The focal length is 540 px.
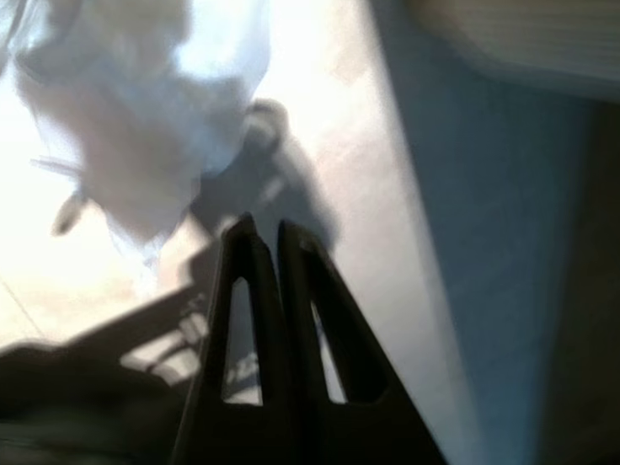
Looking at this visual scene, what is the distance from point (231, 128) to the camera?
57.4 centimetres

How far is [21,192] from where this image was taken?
1.727 feet

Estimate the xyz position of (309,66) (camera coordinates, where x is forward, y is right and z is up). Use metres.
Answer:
(0.581, -0.003, 0.172)

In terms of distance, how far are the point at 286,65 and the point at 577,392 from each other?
28.05 inches

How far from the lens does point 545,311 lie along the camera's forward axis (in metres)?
0.825

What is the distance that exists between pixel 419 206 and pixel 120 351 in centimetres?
40.4

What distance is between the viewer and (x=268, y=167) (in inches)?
23.81

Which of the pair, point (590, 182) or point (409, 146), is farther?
point (590, 182)

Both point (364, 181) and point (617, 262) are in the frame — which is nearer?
point (364, 181)

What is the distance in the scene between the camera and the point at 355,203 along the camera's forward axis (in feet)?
2.160

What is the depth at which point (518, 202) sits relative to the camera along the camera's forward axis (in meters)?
0.736

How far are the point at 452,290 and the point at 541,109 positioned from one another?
0.245 m

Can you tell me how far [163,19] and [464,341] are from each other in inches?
22.75

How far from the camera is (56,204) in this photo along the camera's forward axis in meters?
0.543

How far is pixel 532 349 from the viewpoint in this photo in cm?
84.6

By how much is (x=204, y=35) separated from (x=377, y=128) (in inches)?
8.58

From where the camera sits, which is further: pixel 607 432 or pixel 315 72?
pixel 607 432

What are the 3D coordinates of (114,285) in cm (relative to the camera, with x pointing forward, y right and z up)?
(59.9, -22.5, -6.1)

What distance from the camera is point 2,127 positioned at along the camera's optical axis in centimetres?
49.9

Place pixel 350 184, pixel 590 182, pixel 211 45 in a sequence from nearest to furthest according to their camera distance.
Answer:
pixel 211 45
pixel 350 184
pixel 590 182

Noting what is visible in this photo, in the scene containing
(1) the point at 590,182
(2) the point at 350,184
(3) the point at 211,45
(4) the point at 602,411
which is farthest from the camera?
(4) the point at 602,411

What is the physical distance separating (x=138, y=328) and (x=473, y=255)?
17.27 inches

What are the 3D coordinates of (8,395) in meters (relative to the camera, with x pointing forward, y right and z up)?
(0.603, -0.363, -0.196)
